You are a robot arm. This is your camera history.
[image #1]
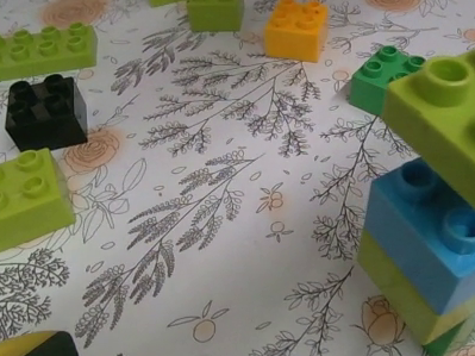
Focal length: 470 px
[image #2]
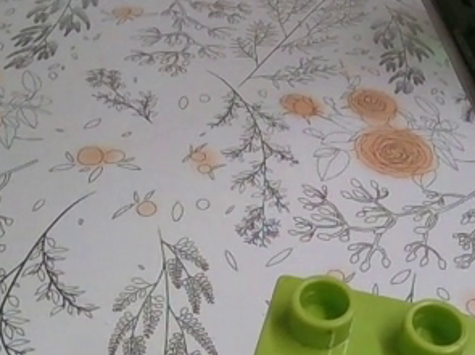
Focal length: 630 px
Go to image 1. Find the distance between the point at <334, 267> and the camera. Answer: Depth: 181 mm.
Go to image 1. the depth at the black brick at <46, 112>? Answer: Roughly 236 mm from the viewpoint.
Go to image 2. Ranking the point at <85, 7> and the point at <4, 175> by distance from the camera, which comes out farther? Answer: That would be the point at <85, 7>.
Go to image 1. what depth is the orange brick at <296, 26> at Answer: It's about 262 mm away.
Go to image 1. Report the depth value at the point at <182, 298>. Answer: 181 mm from the camera.
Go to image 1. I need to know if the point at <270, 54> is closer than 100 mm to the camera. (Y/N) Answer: N
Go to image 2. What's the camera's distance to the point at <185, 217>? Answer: Around 257 mm.
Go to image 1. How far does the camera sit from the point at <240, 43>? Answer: Looks like 290 mm.
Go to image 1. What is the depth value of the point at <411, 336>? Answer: The camera is 159 mm from the point at <411, 336>.
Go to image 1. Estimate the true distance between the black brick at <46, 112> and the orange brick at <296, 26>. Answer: They're about 140 mm apart.
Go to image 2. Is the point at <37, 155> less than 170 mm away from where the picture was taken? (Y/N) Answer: N
